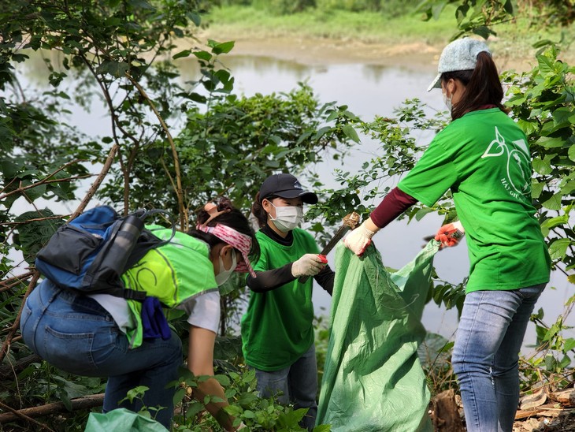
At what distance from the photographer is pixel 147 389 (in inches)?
81.0

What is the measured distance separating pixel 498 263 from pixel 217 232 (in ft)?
2.93

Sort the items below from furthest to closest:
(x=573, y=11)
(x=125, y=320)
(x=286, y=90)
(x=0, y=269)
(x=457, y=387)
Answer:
(x=286, y=90) > (x=573, y=11) > (x=457, y=387) > (x=0, y=269) > (x=125, y=320)

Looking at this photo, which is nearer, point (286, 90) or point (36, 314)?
point (36, 314)

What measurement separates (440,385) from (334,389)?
1.01 meters

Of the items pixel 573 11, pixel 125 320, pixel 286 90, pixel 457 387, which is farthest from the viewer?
pixel 286 90

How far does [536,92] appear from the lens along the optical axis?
2992 mm

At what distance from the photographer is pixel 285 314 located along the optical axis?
2969 millimetres

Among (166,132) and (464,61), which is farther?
(166,132)

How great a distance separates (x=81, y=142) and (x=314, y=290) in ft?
8.60

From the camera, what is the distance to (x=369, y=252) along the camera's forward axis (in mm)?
2650

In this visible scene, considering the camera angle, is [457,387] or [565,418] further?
[457,387]

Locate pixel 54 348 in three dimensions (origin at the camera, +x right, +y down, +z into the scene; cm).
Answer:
(-66, 37, 201)

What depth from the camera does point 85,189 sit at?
6.72m

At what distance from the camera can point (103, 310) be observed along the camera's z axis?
2.03m

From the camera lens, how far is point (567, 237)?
3.06m

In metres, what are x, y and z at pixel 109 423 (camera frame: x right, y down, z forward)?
(-0.50, 0.59, 2.02)

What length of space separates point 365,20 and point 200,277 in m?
15.2

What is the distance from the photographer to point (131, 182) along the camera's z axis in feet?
15.1

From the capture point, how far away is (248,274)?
2855 mm

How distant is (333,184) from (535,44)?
203cm

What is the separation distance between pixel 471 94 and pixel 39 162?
280cm

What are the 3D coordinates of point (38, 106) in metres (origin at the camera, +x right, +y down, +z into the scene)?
(-2.40, -1.06, 6.87)
